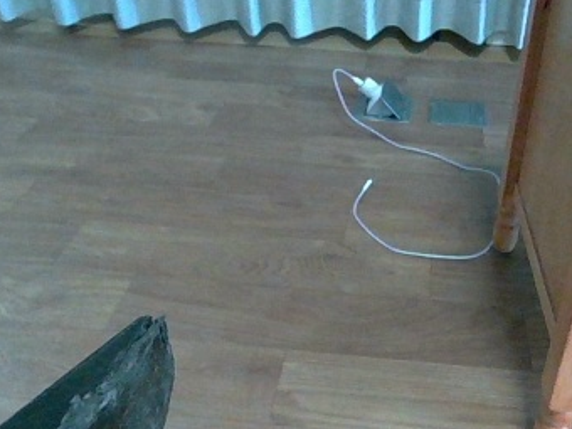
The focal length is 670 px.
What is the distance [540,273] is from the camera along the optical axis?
28.29 inches

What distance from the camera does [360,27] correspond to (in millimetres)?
1634

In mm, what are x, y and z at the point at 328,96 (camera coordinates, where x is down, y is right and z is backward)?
(-253, 94, -1444)

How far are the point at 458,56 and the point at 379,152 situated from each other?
1.772ft

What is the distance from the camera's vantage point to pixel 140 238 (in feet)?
3.431

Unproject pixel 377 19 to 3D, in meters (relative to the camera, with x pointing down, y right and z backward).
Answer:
(-0.478, 0.226, -1.627)

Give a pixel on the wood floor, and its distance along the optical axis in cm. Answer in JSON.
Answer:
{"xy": [88, 219], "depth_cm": 109.0}

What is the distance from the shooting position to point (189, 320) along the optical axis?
90.0 cm

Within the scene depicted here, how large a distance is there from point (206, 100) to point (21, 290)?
2.004 feet

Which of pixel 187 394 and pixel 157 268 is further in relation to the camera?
pixel 157 268

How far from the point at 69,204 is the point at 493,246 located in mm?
675

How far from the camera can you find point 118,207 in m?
1.113

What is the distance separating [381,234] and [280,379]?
319 millimetres

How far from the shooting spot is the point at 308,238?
103.0cm

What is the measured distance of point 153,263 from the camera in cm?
99.7

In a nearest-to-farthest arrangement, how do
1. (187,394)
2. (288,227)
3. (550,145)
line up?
(550,145) → (187,394) → (288,227)

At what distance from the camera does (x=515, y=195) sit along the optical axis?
894 mm

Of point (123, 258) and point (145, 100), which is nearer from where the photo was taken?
point (123, 258)
